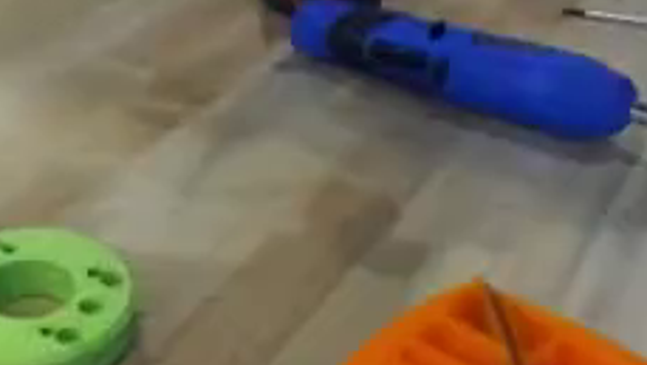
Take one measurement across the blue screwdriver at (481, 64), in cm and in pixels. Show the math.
Actual size ≈ 4.4 cm
Endpoints: (469, 111), (490, 35)
Apparent size = sqrt((490 - 469)^2 + (111 - 35)^2) = 79 px
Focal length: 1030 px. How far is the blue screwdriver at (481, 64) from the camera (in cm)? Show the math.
Distance = focal length * actual size / apparent size = 1030 * 4.4 / 79 = 57.4 cm
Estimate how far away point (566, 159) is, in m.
0.568
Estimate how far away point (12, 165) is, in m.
0.529
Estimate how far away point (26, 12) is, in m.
0.677
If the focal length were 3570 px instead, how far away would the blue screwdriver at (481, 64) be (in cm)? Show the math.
Distance = focal length * actual size / apparent size = 3570 * 4.4 / 79 = 198.8 cm
